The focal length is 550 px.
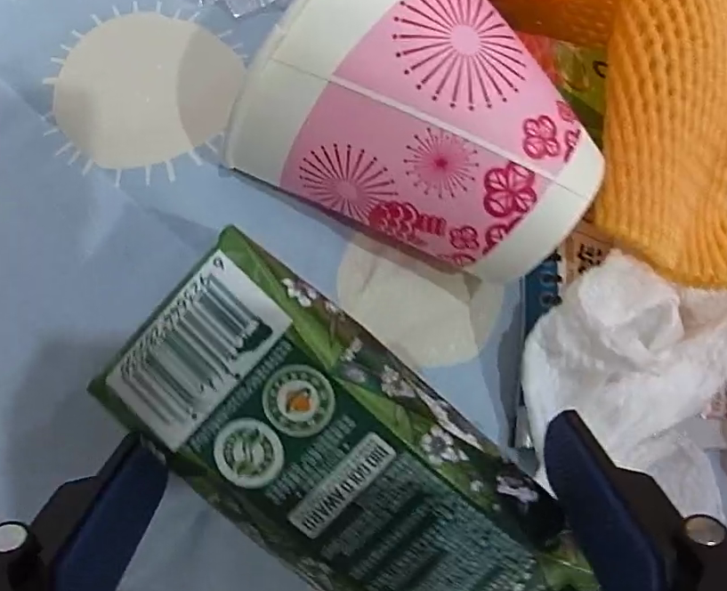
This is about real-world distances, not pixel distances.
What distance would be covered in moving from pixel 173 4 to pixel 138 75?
3.6 cm

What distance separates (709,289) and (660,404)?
42 millimetres

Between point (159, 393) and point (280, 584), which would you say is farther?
point (280, 584)

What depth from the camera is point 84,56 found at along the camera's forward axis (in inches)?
6.08

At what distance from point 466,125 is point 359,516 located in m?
0.09

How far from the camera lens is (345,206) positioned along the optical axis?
5.67 inches

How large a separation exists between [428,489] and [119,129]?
13.5 cm

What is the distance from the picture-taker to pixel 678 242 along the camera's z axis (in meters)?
0.15

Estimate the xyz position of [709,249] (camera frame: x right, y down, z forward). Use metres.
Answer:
(0.110, -0.013, 0.148)

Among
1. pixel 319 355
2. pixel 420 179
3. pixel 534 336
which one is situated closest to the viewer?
pixel 319 355

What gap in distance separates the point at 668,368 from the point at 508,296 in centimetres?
5.7

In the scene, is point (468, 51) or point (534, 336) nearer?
point (468, 51)

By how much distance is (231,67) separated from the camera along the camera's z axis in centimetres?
16.8

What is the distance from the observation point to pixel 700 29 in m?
0.13

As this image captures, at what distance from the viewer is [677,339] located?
0.15m

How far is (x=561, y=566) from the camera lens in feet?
0.31

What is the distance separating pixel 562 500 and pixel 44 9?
22.0cm

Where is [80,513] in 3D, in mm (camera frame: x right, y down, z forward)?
(-46, 36, 76)

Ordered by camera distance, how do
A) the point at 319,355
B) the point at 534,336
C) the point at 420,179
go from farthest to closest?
the point at 534,336
the point at 420,179
the point at 319,355

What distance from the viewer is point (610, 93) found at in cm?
14.8

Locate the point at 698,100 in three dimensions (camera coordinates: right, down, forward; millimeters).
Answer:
(103, -58, 137)

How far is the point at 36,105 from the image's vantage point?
5.73 inches

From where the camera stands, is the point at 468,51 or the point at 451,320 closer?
the point at 468,51
